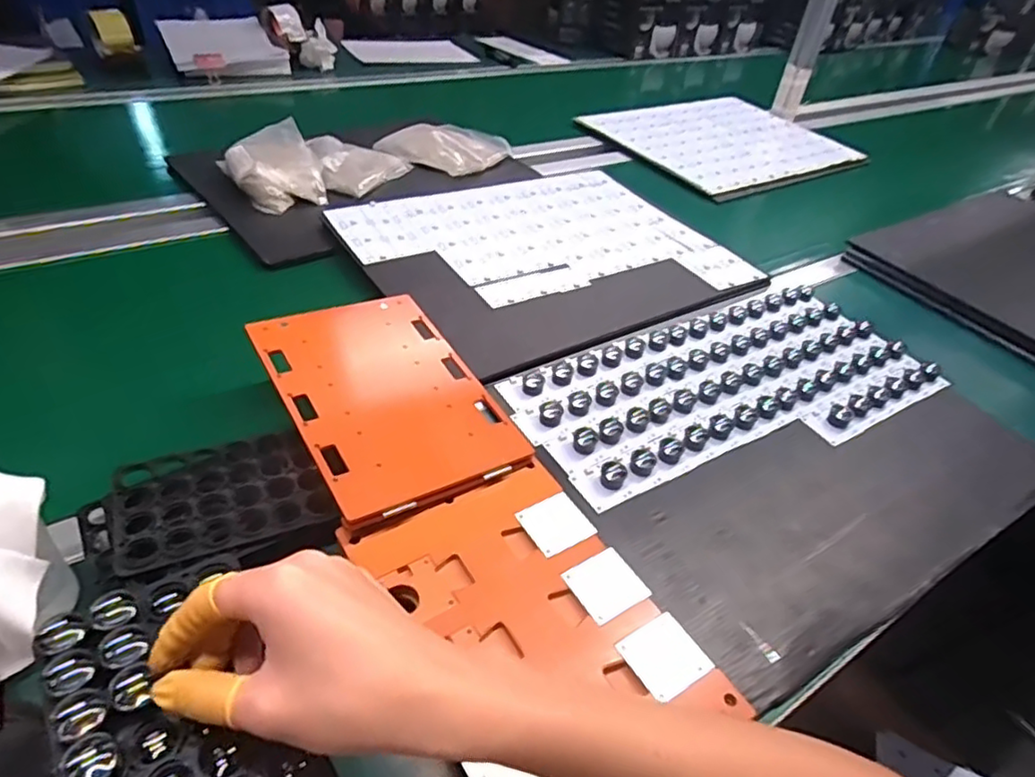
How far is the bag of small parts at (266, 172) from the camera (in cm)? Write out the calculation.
Opposite edges: (273, 124), (322, 205)
True span ~ 13.4 cm
Span in the image = sqrt((322 - 273)**2 + (205 - 124)**2) = 95 px
Focal length ~ 640 px
Depth = focal length * true span / span in the image = 640 * 13.4 / 95 = 90.3 cm
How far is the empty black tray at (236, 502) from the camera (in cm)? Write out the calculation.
Opposite edges: (106, 526), (318, 470)
True span ~ 16.5 cm
Span in the image = sqrt((318 - 106)**2 + (526 - 470)**2) = 219 px
Depth = focal length * true span / span in the image = 640 * 16.5 / 219 = 48.2 cm
